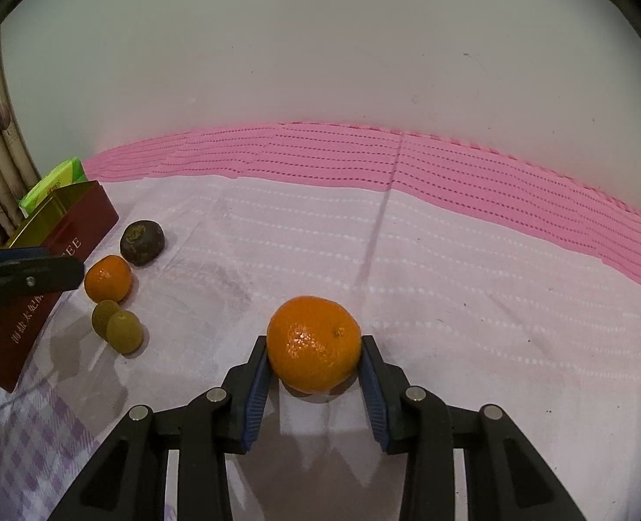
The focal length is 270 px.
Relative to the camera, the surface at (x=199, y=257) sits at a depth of 7.0 inches.
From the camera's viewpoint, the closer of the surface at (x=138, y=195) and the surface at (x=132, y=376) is the surface at (x=132, y=376).
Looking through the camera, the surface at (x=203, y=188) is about 9.5 inches away.
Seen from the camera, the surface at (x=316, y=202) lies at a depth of 8.3 inches.
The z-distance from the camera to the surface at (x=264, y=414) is 4.2 inches.
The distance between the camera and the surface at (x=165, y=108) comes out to 14.0 inches.
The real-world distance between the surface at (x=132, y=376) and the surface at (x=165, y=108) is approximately 17.3 inches.
